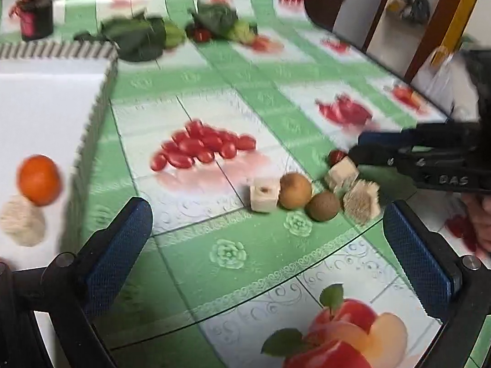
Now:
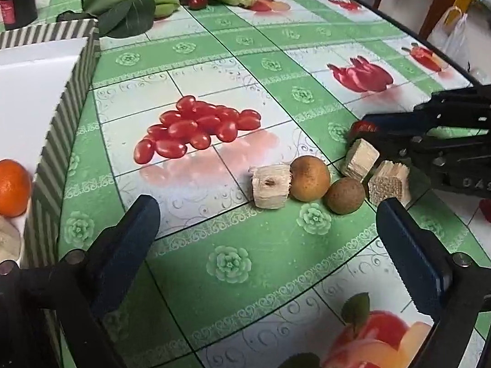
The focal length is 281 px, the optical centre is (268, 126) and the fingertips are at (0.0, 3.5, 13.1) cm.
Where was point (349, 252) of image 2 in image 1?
[326, 251]
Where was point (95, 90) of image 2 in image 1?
[113, 106]
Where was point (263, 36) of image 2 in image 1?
[260, 72]
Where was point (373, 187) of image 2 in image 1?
[347, 201]
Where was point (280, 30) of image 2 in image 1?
[275, 68]
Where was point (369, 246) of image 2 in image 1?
[343, 248]
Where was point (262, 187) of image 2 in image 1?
[257, 193]
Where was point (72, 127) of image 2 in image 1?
[95, 136]
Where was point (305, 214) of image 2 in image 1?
[290, 219]
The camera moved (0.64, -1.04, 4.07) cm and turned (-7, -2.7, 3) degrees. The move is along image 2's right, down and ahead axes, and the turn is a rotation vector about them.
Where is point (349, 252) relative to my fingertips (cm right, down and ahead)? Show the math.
Same point in image 1: (326, 251)
Lens distortion: significant, but it mostly cancels in the depth
With the camera's turn undone = (326, 251) rotated by (7, 2.7, -3) degrees = (342, 210)
Shift in y = 210 - 252 = -42 px
Pixels from centre = 210 - 126 = 84 px
Depth = (focal length × move down - pixels from centre × move ahead) / shift = (281 × (-1.04) - 84 × 4.07) / (-42) = (-292.24 - 341.88) / (-42) = -634.12 / (-42) = 15.1 cm
Right of the camera ≈ 4.8 cm
Down from the camera ≈ 7.5 cm
Offset = (right, down, depth) - fingertips = (4.8, 7.5, 15.1) - (0.0, 3.5, 13.1) = (4.8, 4.0, 2.0) cm
Between the fingers? no
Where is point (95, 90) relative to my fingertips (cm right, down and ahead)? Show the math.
Same point in image 1: (113, 106)
Lens distortion: too large to triangulate
Depth by eye ≈ 20.1 cm
Right of the camera ≈ -14.3 cm
Down from the camera ≈ -3.0 cm
Offset = (right, down, depth) - fingertips = (-14.3, -3.0, 20.1) - (0.0, 3.5, 13.1) = (-14.3, -6.5, 7.0) cm
Between the fingers? no
